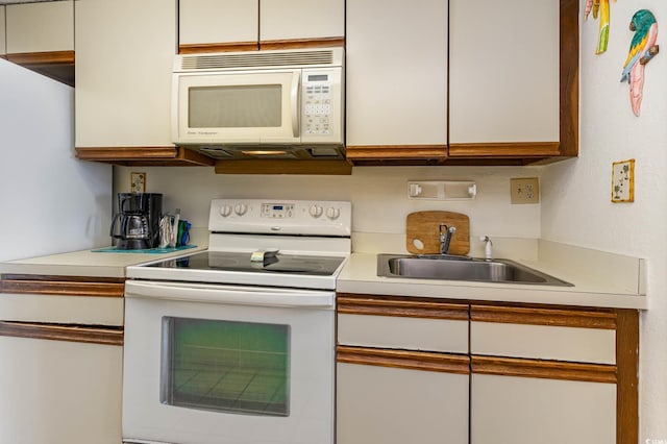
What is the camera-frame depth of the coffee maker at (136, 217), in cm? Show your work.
Edges: (136, 192), (136, 249)
Real size parallel to the image plane: about 28.3 cm
Apparent size = 249 - 192 = 57 px
Focal length: about 330 px
Distance from the camera = focal length * real size / apparent size = 330 * 28.3 / 57 = 163.8 cm
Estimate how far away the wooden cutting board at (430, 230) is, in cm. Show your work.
Edges: (405, 232), (470, 232)
Real size parallel to the image plane: about 31.9 cm
Apparent size = 470 - 405 = 65 px
Distance from the camera = focal length * real size / apparent size = 330 * 31.9 / 65 = 162.0 cm
